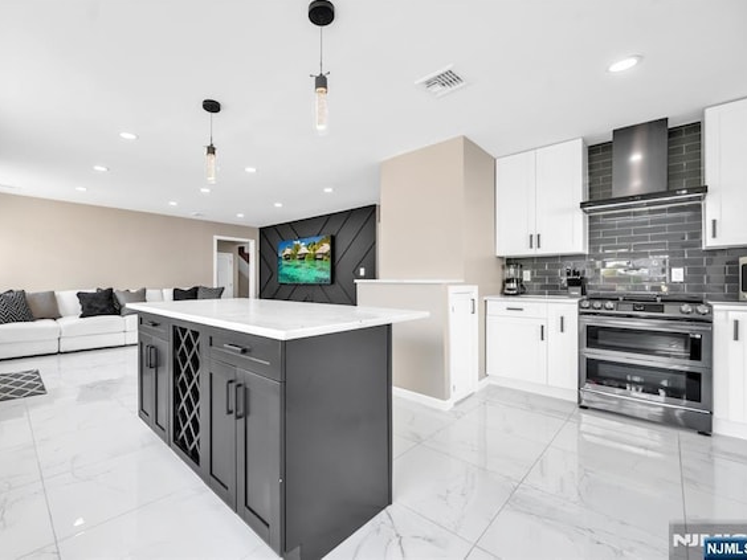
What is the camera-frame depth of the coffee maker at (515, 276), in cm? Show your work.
Edges: (514, 262), (514, 295)
Real span across the line of sight ≈ 37.2 cm
Span in the image = 295 - 262 = 33 px
Focal length ≈ 350 px
Distance = focal length · real span / span in the image = 350 · 37.2 / 33 = 394.5 cm
